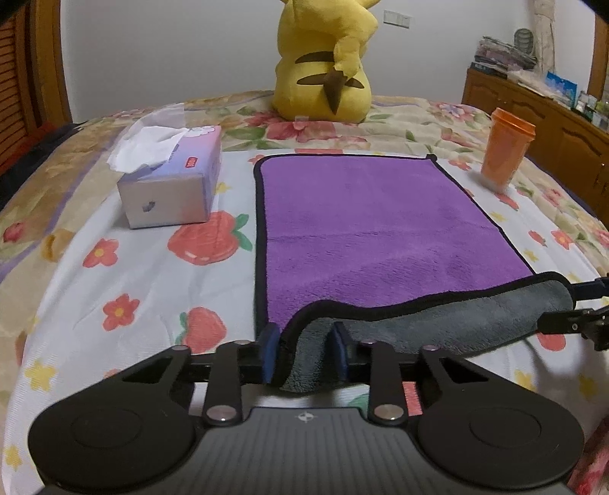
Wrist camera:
If I'm looking through this camera, how far away is the purple towel seen at [365, 225]?
(A) 27.6cm
(B) 15.9cm
A
30cm: is the yellow plush toy seen at [324, 65] farther than that from the camera?
(A) Yes
(B) No
A
What distance is there between the point at [168, 207] and the yellow plush toy seen at [324, 65]?
(A) 81.5cm
(B) 17.7cm
(C) 49.0cm
(D) 29.5cm
C
Can you tell how far the tissue box seen at [171, 183] is from the camera?
(A) 11.2cm
(B) 23.3cm
(C) 48.3cm
(D) 100.2cm
B
Which one is more distant from the lens: the point at [168, 207] or the point at [472, 210]?
(A) the point at [472, 210]
(B) the point at [168, 207]
A
hey which is further back, the point at [368, 266] or the point at [100, 159]
(A) the point at [100, 159]
(B) the point at [368, 266]
A
The point at [453, 386] and the point at [278, 229]: which one is nearer to the camera?
(A) the point at [453, 386]
(B) the point at [278, 229]
A
